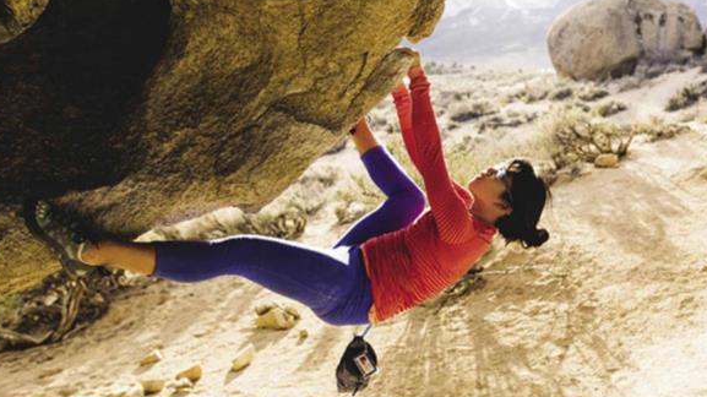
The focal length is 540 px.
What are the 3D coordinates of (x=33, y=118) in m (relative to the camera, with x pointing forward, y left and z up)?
(2.02, 1.19, 0.30)

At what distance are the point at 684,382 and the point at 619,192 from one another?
3.77 metres

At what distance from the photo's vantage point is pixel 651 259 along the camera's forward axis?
4814 mm

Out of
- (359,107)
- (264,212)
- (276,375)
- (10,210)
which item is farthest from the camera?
(264,212)

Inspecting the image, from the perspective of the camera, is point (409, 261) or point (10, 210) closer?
point (10, 210)

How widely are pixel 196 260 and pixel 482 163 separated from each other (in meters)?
6.48

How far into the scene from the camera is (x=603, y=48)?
17664 mm

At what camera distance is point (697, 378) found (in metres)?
3.08

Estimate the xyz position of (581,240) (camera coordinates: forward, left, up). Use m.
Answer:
(5.43, -2.27, -0.42)

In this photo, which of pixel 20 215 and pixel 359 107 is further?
pixel 359 107

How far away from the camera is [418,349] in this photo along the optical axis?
14.7 ft

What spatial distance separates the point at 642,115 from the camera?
12298mm

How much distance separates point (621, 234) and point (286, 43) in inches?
177

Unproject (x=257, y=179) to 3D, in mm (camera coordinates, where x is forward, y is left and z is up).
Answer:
(2460, 432, 86)

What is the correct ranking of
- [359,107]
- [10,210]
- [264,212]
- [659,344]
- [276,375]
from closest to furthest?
1. [10,210]
2. [359,107]
3. [659,344]
4. [276,375]
5. [264,212]

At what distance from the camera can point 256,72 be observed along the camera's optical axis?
219cm

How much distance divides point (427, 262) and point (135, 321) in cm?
444

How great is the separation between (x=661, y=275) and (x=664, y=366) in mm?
1342

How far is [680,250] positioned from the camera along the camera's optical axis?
484cm

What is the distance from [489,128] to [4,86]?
12848 millimetres

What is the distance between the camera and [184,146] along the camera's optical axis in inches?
87.0

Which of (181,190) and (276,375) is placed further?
(276,375)

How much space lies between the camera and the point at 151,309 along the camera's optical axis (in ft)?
20.3
